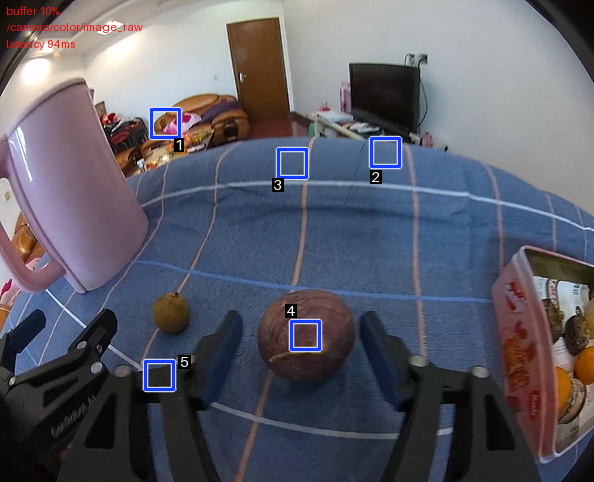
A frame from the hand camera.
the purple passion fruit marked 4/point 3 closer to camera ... The purple passion fruit marked 4
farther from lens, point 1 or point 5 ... Point 1
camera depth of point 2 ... 176 millimetres
